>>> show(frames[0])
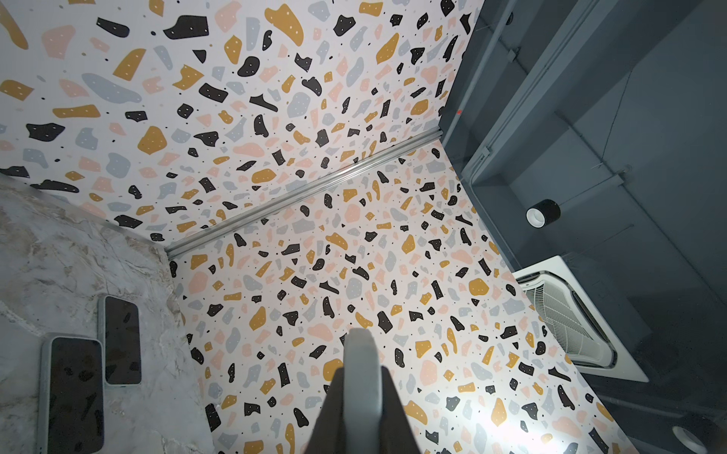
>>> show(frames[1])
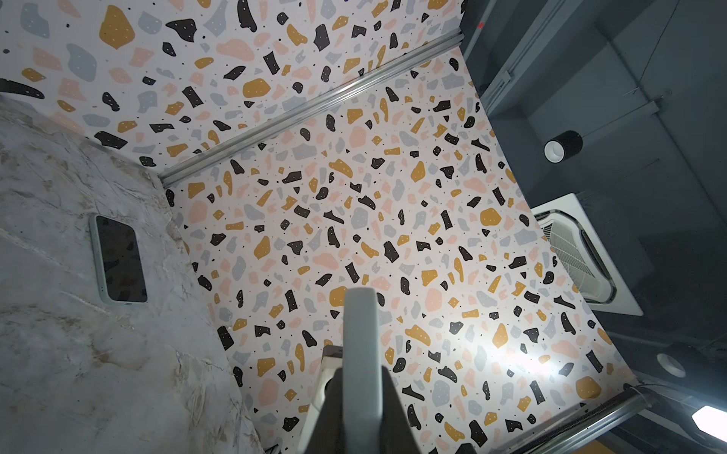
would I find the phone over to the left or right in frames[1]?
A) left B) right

A

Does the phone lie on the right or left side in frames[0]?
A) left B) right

A

